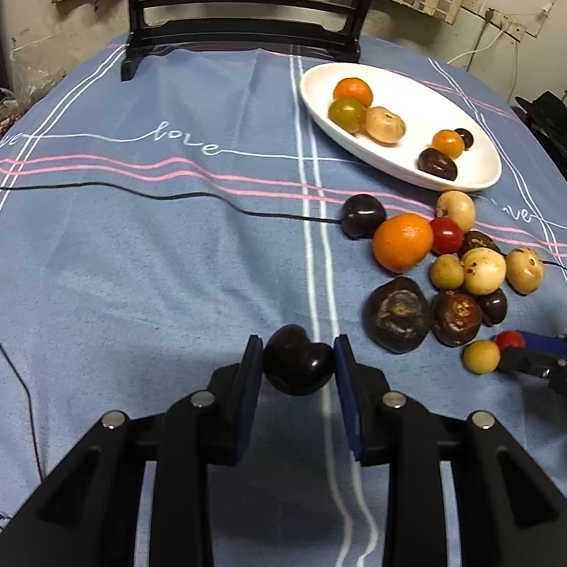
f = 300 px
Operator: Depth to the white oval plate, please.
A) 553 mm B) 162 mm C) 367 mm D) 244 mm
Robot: D
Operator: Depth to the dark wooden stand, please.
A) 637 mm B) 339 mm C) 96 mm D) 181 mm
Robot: B
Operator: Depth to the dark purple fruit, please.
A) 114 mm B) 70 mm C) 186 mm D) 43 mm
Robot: A
